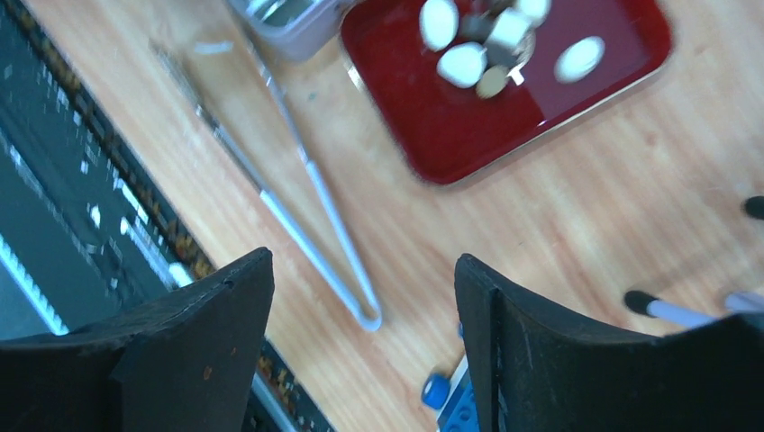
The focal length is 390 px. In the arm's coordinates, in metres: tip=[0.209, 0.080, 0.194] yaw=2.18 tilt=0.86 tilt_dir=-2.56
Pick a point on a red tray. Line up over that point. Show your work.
Red tray: pixel (454, 130)
Going straight down, the gripper lands at: (369, 230)
Gap right in the image ≈ 0.073 m
Gap up in the image ≈ 0.085 m
Image right, in the arm's axes = (cos(yaw), sin(yaw)) = (cos(2.18), sin(2.18)) = (-0.572, 0.820)
Image up, in the arm's axes = (-sin(yaw), cos(yaw)) = (-0.820, -0.572)
Move = gap right · image right + gap up · image up = 0.073 · (-0.572, 0.820) + 0.085 · (-0.820, -0.572) = (-0.111, 0.011) m
Goal = tip + move = (0.209, 0.080) + (-0.111, 0.011) = (0.098, 0.091) m
Length of the move = √((-0.111)² + 0.011²) = 0.112 m
Lined up already (within 0.02 m)? 0.112 ≥ 0.02, so no
